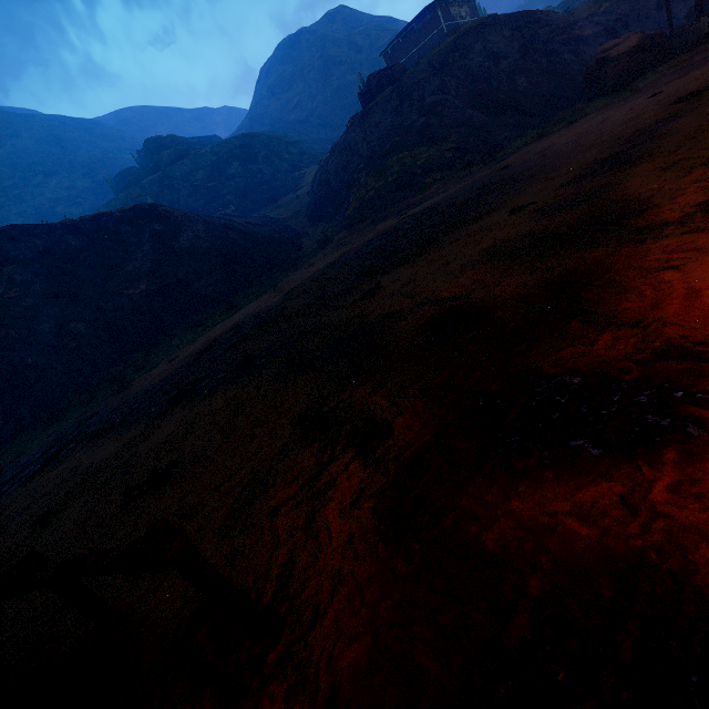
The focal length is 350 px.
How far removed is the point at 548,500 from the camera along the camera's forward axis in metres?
2.02

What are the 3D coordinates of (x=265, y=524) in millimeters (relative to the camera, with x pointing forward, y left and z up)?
(3023, 761, -1450)

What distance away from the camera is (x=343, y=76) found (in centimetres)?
6838

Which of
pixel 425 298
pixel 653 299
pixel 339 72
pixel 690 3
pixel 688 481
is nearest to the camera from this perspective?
pixel 688 481

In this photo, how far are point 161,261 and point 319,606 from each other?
27.0 m

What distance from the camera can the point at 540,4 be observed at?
76.8 m

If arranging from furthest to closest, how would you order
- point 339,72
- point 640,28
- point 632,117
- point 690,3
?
point 339,72
point 690,3
point 640,28
point 632,117

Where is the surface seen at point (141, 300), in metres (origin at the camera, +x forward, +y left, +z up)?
(22.77, 13.69, 3.45)

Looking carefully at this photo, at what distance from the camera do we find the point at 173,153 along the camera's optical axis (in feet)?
189

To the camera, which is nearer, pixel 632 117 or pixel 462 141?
pixel 632 117

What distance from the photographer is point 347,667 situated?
70.3 inches

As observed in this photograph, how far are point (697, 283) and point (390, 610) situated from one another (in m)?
3.40

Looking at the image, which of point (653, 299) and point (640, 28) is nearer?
point (653, 299)

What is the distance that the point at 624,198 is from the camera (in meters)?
4.83

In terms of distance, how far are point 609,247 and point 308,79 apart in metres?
87.5

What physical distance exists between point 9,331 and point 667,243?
2960 cm

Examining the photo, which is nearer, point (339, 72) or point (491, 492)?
point (491, 492)

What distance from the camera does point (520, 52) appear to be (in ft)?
80.0

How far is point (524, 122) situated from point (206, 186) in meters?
47.2

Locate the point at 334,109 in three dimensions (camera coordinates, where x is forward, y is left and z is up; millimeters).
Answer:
(68312, 3949, 47285)

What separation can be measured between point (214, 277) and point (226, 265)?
1455 mm

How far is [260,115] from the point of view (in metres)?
77.2

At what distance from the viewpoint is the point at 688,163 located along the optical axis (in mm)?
4664
